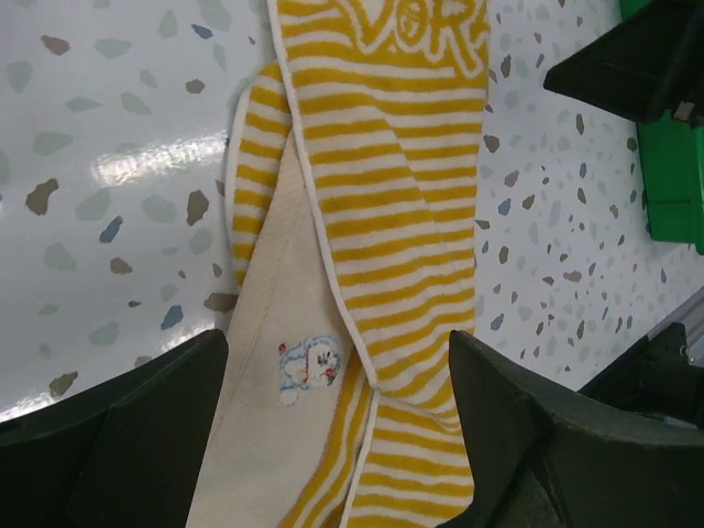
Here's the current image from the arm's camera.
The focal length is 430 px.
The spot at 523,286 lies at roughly 39.8 centimetres from the camera.
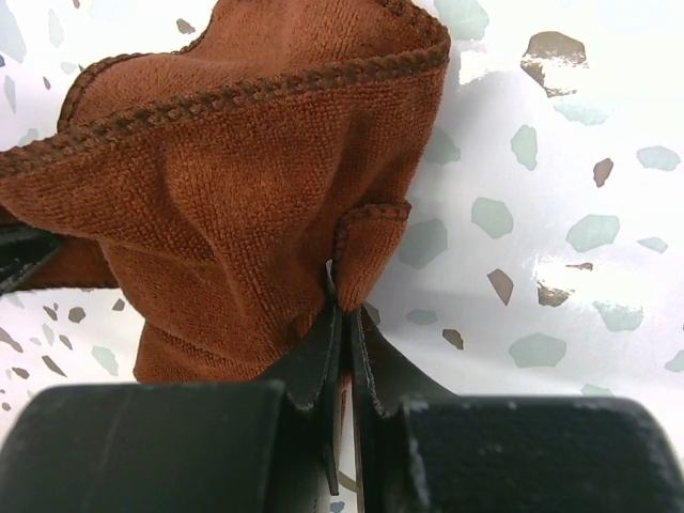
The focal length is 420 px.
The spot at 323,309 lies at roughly 13.3 centimetres from the camera.
